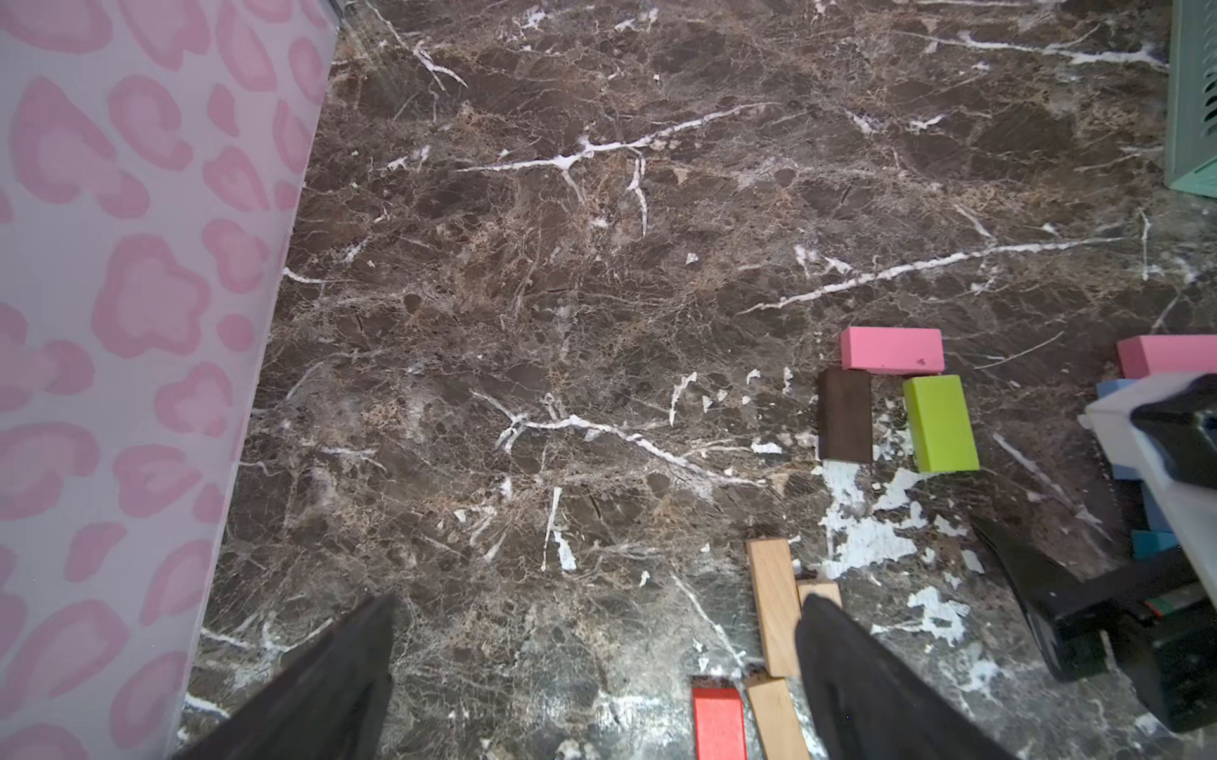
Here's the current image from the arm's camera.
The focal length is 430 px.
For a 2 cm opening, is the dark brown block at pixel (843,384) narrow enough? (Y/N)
N

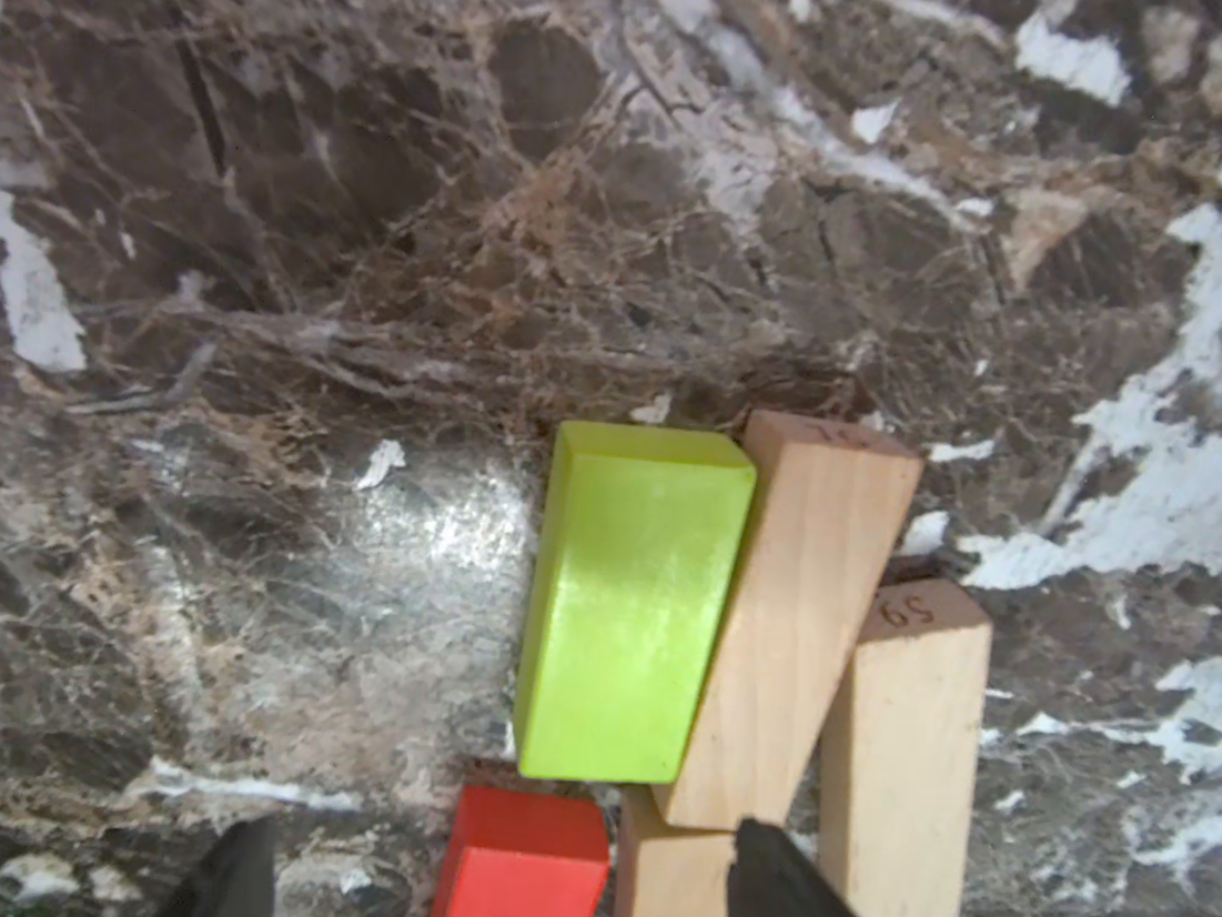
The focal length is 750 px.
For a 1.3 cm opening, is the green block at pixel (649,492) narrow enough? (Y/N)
N

